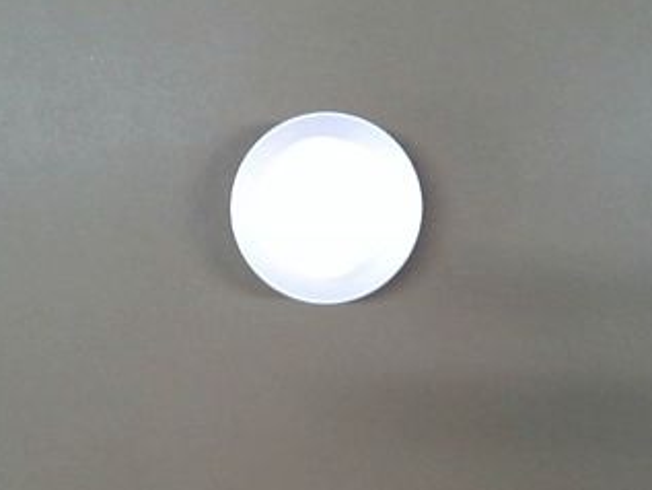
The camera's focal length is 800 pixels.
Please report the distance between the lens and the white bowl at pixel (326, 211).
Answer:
21.4 inches
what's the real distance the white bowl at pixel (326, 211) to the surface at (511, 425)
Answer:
7.9 inches
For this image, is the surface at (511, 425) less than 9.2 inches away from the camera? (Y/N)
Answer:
N
